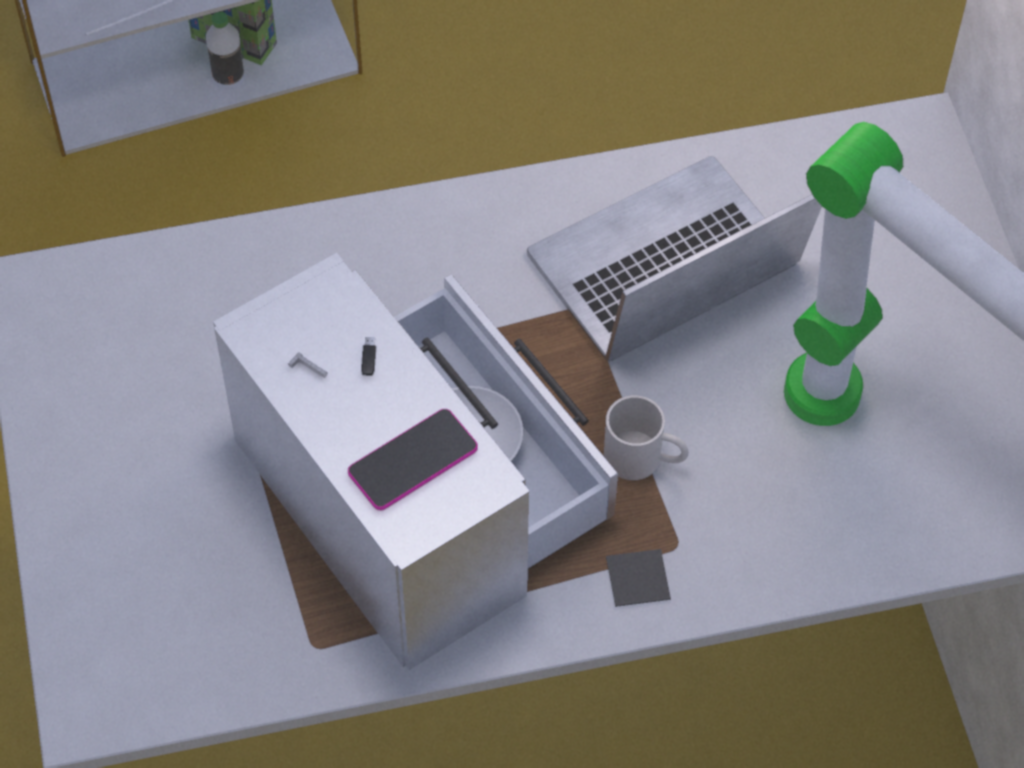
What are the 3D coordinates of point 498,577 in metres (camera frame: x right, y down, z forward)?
(-0.016, 0.234, 2.863)

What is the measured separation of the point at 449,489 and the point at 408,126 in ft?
6.288

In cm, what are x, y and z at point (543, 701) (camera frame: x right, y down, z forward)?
(5.2, 52.5, 391.3)

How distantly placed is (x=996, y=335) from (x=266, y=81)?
188.1 cm

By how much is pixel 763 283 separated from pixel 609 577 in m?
0.498

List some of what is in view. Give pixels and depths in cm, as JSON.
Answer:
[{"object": "tile", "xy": [638, 577], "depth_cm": 297.2}, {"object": "mug", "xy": [638, 438], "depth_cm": 307.8}]

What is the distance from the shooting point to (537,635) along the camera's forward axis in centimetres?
293.3

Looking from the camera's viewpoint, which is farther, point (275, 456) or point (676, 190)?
point (676, 190)

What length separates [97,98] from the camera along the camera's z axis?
4.562 metres

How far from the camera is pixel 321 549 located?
2966mm

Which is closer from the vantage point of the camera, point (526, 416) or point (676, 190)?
point (526, 416)

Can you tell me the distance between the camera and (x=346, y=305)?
2.867 metres

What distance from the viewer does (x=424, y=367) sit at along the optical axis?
2.821m

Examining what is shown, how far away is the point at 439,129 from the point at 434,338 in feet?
4.801

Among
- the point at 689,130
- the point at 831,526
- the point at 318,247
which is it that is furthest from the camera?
the point at 689,130

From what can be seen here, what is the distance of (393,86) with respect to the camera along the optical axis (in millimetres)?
4595

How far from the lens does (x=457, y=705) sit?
390.9cm

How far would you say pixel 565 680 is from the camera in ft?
12.905
